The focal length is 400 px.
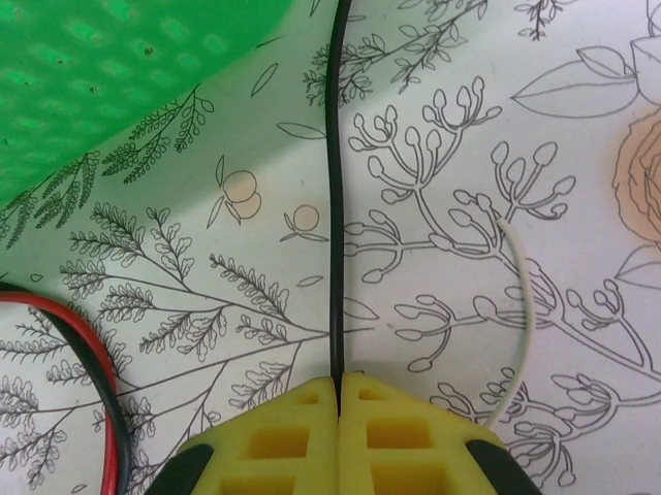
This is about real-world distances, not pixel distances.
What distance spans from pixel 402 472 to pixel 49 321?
10.9cm

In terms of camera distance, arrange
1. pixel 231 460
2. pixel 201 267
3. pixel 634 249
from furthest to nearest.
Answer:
pixel 201 267, pixel 634 249, pixel 231 460

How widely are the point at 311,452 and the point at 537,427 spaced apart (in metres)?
0.05

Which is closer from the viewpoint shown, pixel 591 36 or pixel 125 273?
pixel 591 36

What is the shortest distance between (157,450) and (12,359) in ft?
0.18

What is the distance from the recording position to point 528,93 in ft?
0.31

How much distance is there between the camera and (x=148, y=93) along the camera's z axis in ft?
0.33

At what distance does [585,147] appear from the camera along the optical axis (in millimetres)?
90

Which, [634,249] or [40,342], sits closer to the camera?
[634,249]

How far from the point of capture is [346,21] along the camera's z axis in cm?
10.4

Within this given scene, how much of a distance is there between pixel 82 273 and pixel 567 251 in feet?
0.42

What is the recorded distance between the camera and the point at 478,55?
0.10 metres

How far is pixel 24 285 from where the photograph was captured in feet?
0.39

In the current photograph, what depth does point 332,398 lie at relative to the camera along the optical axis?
80 mm

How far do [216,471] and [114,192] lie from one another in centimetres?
8.8

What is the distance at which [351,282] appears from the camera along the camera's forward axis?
0.10 m

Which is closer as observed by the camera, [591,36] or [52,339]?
[591,36]

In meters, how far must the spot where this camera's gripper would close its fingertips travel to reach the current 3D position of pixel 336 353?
0.01

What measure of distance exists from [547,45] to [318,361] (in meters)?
0.09

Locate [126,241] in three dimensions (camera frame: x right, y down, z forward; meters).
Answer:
(-0.058, -0.002, 0.113)

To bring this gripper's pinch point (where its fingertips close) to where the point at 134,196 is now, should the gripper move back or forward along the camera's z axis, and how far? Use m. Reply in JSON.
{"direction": "forward", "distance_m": 0.020}

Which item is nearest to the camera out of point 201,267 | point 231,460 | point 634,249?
point 231,460

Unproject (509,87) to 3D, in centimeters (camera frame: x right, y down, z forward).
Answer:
(4.2, -3.8, 9.4)

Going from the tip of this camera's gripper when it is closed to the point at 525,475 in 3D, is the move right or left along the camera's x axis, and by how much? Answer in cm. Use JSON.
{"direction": "right", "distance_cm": 2.6}

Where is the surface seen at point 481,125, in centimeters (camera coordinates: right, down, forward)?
(3.5, -2.9, 9.5)

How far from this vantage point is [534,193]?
0.09 metres

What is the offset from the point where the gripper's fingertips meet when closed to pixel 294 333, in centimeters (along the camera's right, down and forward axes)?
(-1.1, -1.4, 0.6)
